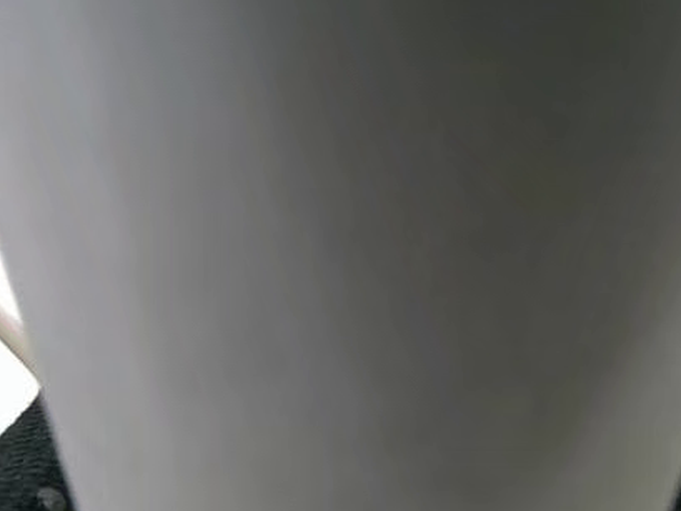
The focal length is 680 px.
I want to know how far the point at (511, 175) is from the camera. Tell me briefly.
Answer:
Depth: 4.3 cm.
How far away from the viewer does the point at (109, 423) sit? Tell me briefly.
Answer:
The depth is 5.7 cm.
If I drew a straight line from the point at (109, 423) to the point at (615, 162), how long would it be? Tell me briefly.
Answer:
Around 4.5 cm, point to point.
